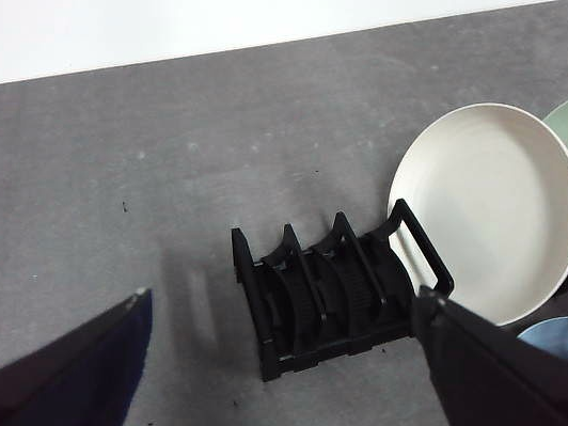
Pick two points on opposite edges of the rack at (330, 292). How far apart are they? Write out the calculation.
Physical span ≈ 17.8 cm
Edges: (249, 305), (437, 257)
Apparent span = √((437 - 249)² + (305 - 257)²) = 194 px
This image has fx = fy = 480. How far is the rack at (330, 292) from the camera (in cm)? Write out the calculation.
Distance = focal length × physical span / apparent span = 480 × 17.8 / 194 = 44.0 cm
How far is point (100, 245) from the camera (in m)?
0.54
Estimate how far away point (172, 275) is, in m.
0.52
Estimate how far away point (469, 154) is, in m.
0.47
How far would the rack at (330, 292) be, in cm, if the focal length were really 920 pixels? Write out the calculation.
Distance = focal length × physical span / apparent span = 920 × 17.8 / 194 = 84.4 cm
